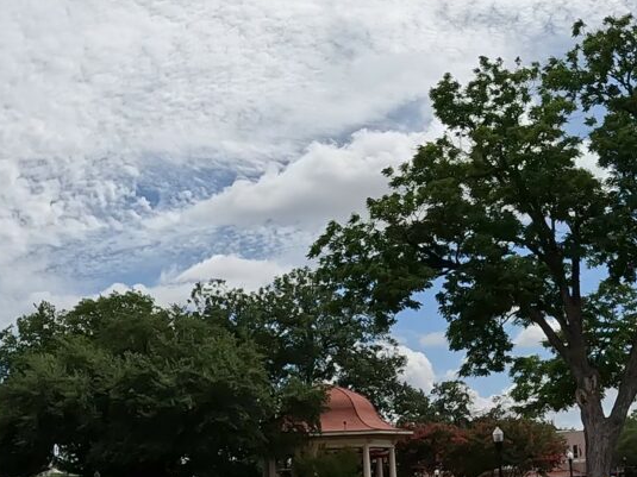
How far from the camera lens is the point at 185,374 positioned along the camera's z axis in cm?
4229

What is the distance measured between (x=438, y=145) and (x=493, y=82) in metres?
2.44

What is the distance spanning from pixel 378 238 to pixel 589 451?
886 centimetres

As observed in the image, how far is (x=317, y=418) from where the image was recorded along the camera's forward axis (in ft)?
153

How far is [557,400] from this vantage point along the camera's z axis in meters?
41.0

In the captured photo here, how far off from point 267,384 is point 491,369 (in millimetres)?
10416

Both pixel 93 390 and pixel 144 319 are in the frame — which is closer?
pixel 93 390

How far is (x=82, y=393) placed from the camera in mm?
43366

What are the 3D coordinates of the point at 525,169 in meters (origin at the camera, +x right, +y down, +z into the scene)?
(5.92, -1.97, 33.95)

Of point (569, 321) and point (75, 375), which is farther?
point (75, 375)

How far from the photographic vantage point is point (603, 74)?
1339 inches

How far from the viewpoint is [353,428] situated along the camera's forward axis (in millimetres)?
47910

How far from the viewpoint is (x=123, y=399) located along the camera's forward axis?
42.8m

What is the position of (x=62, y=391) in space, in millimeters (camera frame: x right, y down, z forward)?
(-9434, 5665, 43350)

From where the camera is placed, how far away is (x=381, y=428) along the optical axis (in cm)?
4853

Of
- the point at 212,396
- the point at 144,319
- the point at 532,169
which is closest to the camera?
the point at 532,169

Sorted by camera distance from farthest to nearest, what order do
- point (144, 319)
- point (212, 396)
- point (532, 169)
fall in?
point (144, 319) > point (212, 396) > point (532, 169)

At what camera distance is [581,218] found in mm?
34575

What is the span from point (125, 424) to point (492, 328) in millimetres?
14195

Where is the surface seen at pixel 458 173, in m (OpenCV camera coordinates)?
(4.06, -1.89, 34.26)

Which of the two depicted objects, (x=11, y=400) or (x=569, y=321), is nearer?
(x=569, y=321)

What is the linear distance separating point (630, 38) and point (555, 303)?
8.18 m

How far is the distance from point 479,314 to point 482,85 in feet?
22.4
